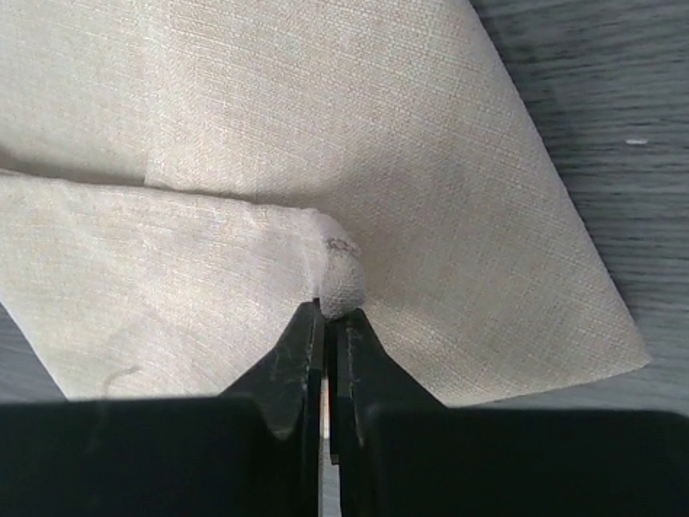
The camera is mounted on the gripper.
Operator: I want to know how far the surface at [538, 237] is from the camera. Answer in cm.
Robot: 14.2
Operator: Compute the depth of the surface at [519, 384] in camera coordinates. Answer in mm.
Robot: 154
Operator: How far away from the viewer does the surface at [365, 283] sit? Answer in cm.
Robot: 16.8
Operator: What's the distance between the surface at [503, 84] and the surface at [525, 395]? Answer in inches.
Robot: 3.5
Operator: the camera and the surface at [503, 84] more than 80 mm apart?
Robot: Yes
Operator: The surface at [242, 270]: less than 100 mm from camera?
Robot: No
